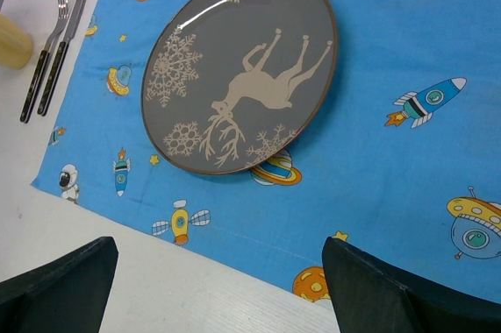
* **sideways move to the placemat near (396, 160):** right by 13.7 cm
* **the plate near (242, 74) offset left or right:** right by 2.3 cm
